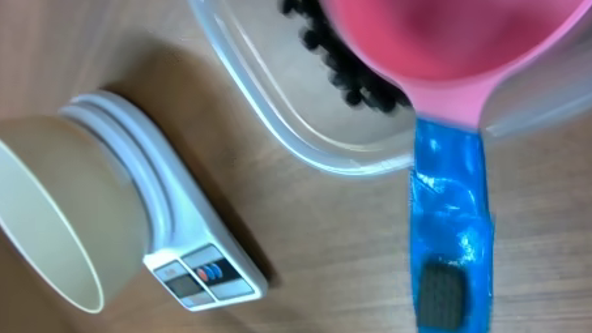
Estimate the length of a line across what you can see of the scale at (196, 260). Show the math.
True span ~ 21.5 cm
Edges: (80, 95), (228, 304)
Span in pixels = sqrt((228 - 80)**2 + (304 - 95)**2) = 256 px
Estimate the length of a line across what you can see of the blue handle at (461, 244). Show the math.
True span ~ 2.2 cm
Edges: (411, 244), (492, 244)
Span in pixels = 492 - 411 = 81 px
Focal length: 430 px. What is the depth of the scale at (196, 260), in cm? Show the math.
Distance from the camera = focal length * true span / span in pixels = 430 * 21.5 / 256 = 36.1 cm
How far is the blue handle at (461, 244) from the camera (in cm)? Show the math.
Distance from the camera = focal length * true span / span in pixels = 430 * 2.2 / 81 = 11.7 cm
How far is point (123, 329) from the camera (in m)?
0.715
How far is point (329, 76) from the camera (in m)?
0.221
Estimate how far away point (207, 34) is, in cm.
25.7
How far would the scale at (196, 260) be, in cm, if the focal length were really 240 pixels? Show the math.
Distance from the camera = focal length * true span / span in pixels = 240 * 21.5 / 256 = 20.2 cm
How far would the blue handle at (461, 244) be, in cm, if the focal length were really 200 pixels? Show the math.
Distance from the camera = focal length * true span / span in pixels = 200 * 2.2 / 81 = 5.4 cm
